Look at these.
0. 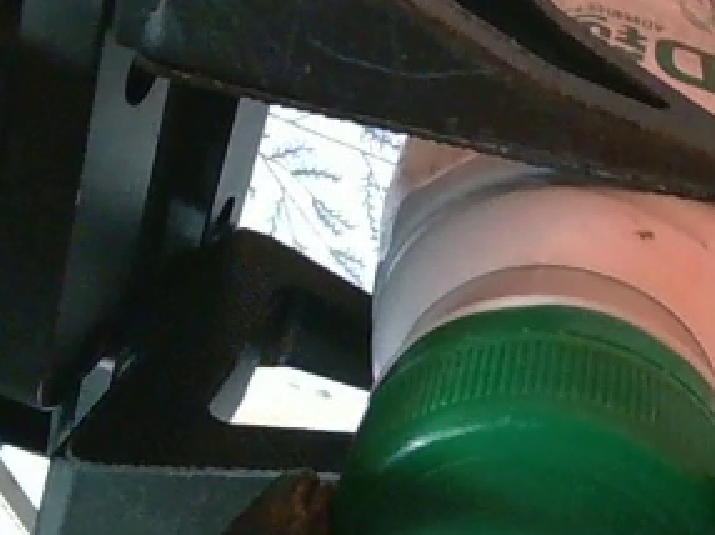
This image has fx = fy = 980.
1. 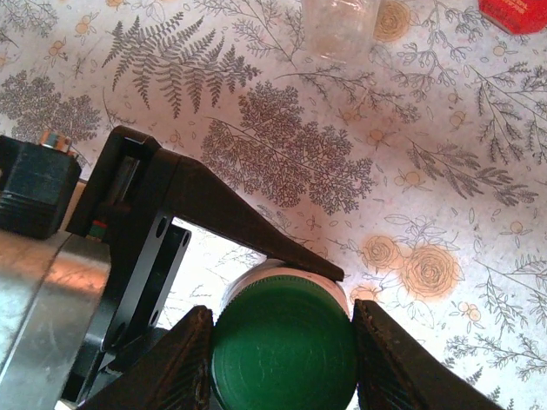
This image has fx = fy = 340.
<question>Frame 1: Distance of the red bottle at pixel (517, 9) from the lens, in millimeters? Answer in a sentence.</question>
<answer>It's roughly 257 mm from the lens.</answer>
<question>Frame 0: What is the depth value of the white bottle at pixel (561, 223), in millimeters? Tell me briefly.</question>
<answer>Approximately 108 mm.</answer>
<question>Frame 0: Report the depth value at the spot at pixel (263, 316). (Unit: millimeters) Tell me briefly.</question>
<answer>Estimated at 167 mm.</answer>
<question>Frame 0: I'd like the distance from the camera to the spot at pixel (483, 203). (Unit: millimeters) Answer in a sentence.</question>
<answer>I'd estimate 116 mm.</answer>
